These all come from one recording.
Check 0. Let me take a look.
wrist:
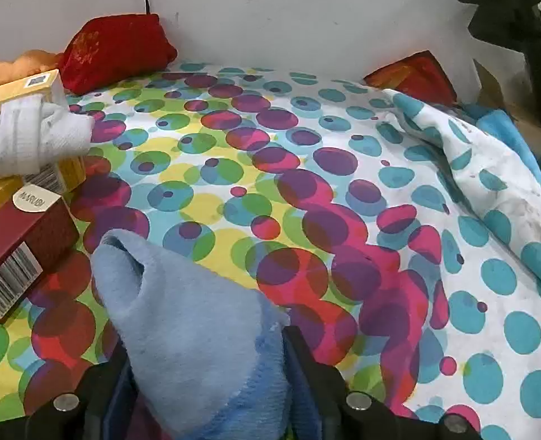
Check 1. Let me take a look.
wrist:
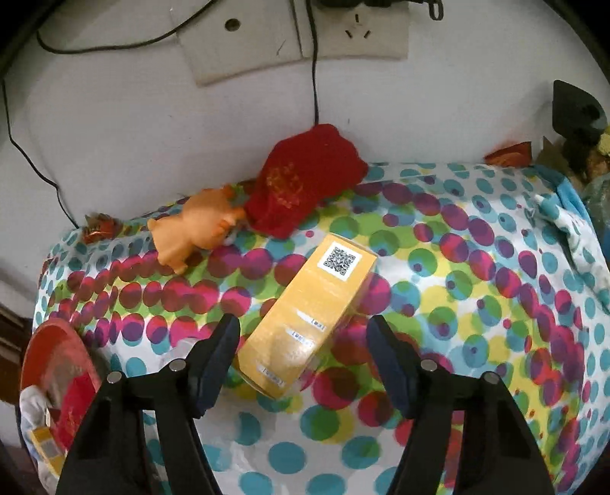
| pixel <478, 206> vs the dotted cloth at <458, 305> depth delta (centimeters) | 4 |
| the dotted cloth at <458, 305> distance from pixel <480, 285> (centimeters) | 3 |
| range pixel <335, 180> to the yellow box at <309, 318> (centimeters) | 11 |
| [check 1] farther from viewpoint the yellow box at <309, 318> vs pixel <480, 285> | pixel <480, 285> |
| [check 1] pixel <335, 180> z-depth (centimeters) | 17 |
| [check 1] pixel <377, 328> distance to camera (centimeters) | 9 |
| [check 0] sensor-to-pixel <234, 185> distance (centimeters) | 19 |
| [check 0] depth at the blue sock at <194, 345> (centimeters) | 9 |
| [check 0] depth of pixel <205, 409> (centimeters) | 8 |
